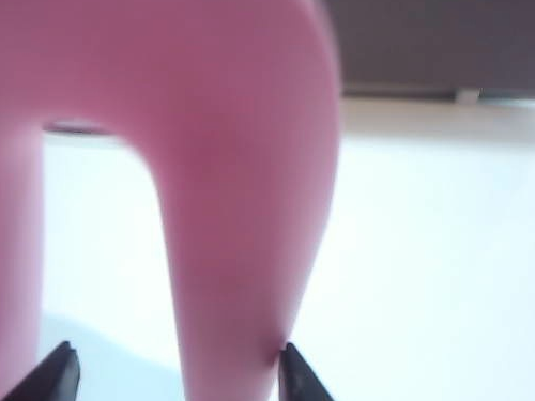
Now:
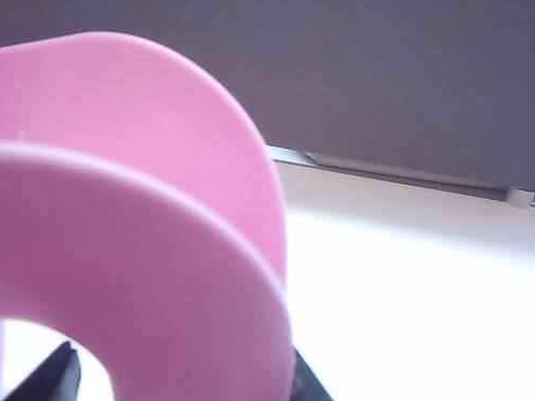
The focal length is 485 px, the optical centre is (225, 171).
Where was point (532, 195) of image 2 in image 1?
[476, 95]
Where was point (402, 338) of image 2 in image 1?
[374, 219]
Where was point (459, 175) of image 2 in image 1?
[411, 82]
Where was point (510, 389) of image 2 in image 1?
[473, 248]
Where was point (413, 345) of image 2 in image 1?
[384, 224]
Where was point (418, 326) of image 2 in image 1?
[387, 209]
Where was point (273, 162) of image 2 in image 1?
hidden
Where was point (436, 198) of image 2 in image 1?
[391, 106]
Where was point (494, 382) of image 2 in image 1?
[458, 243]
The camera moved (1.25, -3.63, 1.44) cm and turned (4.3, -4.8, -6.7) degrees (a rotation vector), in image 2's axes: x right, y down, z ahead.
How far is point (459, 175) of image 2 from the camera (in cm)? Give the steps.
Match in image 1: (411, 82)
Lens distortion: small
Without the rotation = (411, 82) rotated by (-4.3, 4.8, 6.7) degrees = (465, 142)
Disparity in y = 142 - 175 = -33 px
Pixels from centre = 142 - 171 = -29 px
Depth = (focal length × move down - pixels from centre × move ahead) / disparity = (485 × (-3.63) - (-29) × 1.44) / (-33) = (-1760.55 - (-41.76)) / (-33) = -1718.79 / (-33) = 52.1 cm
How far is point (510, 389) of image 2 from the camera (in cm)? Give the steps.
Match in image 1: (473, 248)
Lens distortion: small
Without the rotation = (473, 248) rotated by (-4.3, 4.8, 6.7) degrees = (518, 323)
Disparity in y = 323 - 389 = -66 px
Pixels from centre = 323 - 171 = 152 px
Depth = (focal length × move down - pixels from centre × move ahead) / disparity = (485 × (-3.63) - 152 × 1.44) / (-66) = (-1760.55 - 218.88) / (-66) = -1979.43 / (-66) = 30.0 cm
